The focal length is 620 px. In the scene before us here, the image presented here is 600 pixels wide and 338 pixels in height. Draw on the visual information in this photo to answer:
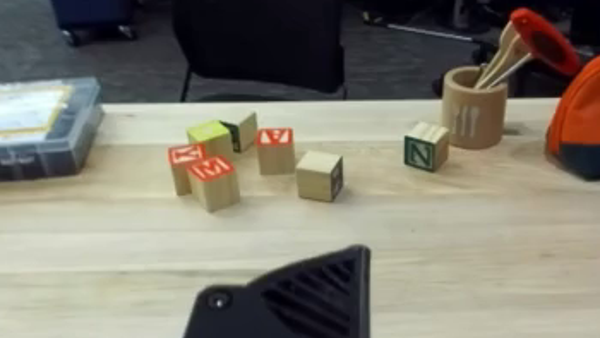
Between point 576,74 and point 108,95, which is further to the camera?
point 108,95

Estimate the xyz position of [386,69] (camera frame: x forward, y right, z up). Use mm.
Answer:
(2568, 359, 407)

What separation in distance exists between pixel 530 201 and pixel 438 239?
0.093 m

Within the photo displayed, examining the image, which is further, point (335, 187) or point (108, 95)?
point (108, 95)

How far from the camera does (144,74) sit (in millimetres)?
2640

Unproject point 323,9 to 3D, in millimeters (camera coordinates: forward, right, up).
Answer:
(1280, 50, 319)

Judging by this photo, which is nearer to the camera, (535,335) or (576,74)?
(535,335)

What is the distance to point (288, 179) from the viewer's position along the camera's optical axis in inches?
21.59

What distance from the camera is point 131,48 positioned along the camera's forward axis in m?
2.880

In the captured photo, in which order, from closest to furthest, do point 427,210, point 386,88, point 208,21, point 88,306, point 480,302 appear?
point 480,302, point 88,306, point 427,210, point 208,21, point 386,88

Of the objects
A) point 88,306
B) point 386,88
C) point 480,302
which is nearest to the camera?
point 480,302

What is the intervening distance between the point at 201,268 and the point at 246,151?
0.159 meters

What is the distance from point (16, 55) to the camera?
2.903 m

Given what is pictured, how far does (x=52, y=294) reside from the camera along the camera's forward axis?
1.480 ft

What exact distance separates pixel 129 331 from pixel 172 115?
29.7 centimetres

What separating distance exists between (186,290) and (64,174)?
0.201 m

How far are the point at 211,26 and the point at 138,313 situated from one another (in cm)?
105.6

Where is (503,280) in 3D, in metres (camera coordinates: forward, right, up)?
(0.419, 0.142, -0.078)

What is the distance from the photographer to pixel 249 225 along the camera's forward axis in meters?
0.498

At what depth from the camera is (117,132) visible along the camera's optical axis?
25.17 inches

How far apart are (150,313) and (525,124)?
1.282 ft

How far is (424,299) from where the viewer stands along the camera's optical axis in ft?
1.353

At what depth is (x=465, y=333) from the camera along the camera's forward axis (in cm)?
38.2
